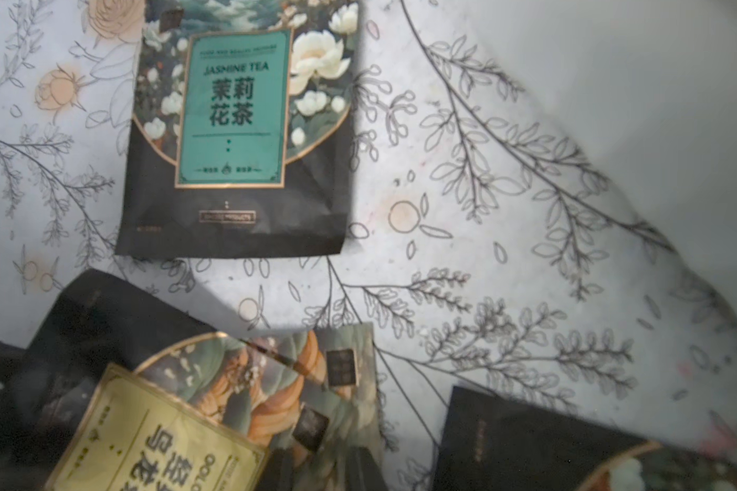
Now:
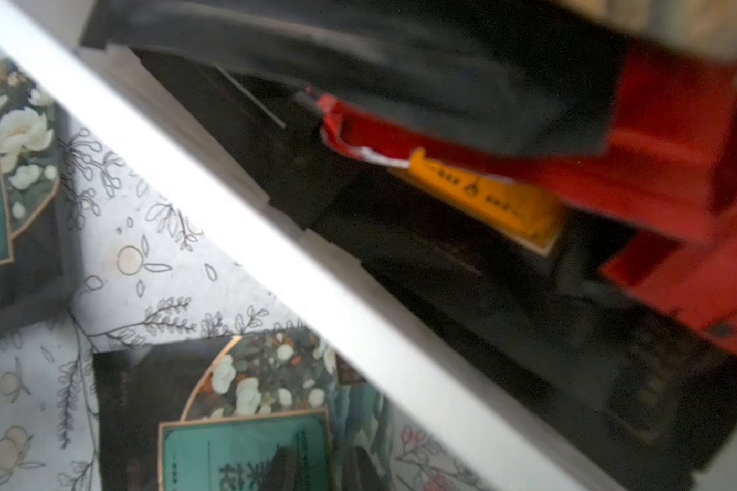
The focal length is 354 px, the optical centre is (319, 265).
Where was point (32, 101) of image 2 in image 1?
[331, 25]
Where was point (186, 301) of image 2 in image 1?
[464, 277]
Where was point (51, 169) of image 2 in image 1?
[339, 100]
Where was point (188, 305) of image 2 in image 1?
[465, 281]
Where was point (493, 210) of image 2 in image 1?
out of view
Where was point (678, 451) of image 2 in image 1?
out of view
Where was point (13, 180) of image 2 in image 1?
[299, 103]
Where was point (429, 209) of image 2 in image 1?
out of view
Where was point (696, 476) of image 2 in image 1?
out of view
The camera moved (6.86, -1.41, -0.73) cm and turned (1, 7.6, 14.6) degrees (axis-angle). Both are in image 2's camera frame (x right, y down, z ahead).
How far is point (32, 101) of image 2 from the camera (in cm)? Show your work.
Same point in image 1: (331, 25)
Lens distortion: small, but non-square pixels can throw off triangulation
Depth by eye ≈ 12.0 cm
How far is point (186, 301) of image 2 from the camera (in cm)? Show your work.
Same point in image 1: (464, 277)
Lens distortion: small
With the camera's turn undone = (464, 277) rotated by (-1, -7.6, -14.6) degrees = (411, 253)
Disparity in x = 411 - 186 = 225 px
Pixels from centre = 411 - 319 = 92 px
Depth = (focal length · move right - pixels from centre · move ahead) / disparity = (354 · 6.86 - 92 · (-0.73)) / 225 = (2428.44 - (-67.16)) / 225 = 2495.6 / 225 = 11.1 cm
